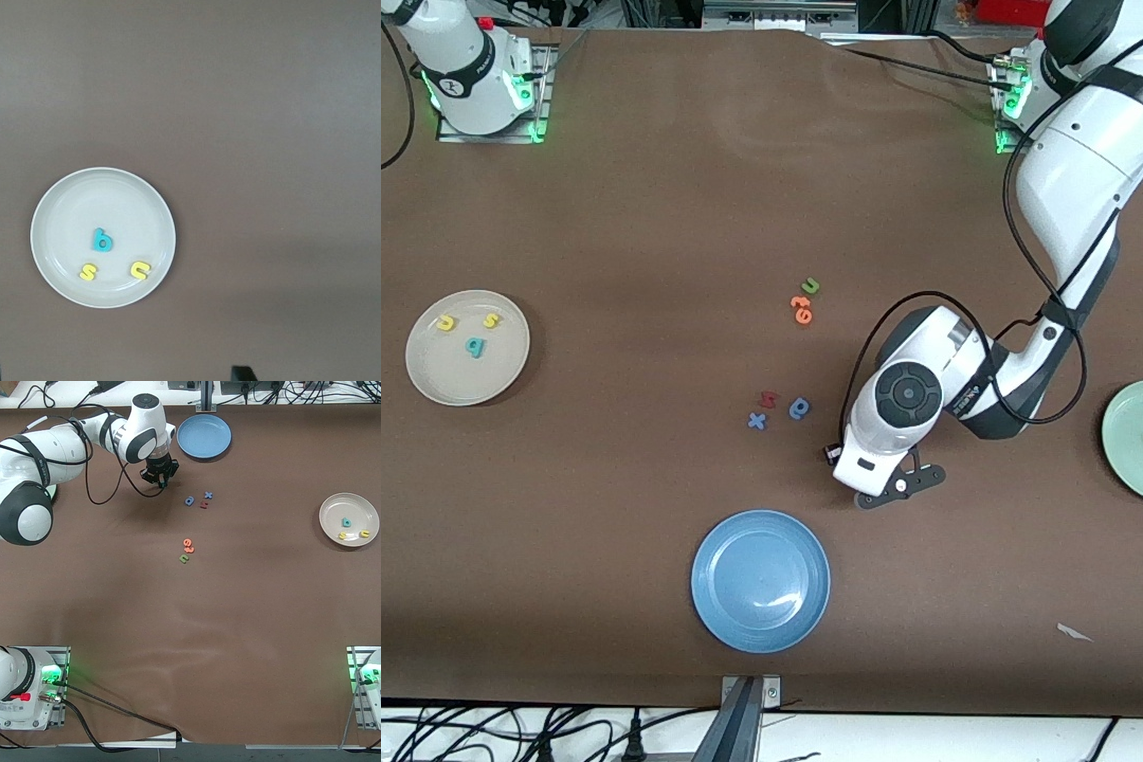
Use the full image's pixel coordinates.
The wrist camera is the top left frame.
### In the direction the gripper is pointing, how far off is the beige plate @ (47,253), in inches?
~15.5 in

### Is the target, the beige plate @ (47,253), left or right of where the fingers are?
Left

